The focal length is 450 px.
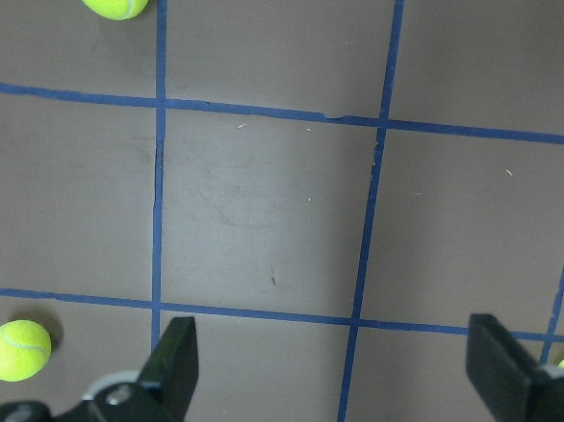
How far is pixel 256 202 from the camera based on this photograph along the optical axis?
510mm

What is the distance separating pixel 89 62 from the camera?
0.48 meters

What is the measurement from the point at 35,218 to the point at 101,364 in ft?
0.64

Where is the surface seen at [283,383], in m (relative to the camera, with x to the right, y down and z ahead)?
(0.002, 0.216, 0.563)

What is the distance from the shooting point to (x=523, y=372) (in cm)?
10.6

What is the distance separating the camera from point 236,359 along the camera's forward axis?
1.829 ft

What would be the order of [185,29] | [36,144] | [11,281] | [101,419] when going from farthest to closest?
[11,281]
[36,144]
[185,29]
[101,419]

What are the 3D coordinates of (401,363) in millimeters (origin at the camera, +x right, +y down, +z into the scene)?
(148, 190, 552)

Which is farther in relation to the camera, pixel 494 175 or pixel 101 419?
pixel 494 175

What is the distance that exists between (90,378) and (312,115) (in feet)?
1.39

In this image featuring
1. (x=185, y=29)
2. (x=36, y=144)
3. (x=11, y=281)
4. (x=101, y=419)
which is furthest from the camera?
(x=11, y=281)

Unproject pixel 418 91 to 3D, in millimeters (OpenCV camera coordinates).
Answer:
(145, -127, 475)

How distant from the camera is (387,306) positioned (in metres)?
0.53

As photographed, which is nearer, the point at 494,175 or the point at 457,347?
the point at 494,175

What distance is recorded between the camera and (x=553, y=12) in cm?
45.1

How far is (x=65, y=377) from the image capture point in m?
0.57

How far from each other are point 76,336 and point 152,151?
251 mm

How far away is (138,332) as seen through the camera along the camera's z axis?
55.4 cm

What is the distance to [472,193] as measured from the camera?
498mm

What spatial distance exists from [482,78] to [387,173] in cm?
14.0

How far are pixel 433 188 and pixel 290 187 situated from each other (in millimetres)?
161

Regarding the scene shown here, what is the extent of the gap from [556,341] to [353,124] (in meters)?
0.37

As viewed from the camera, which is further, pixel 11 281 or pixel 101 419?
pixel 11 281
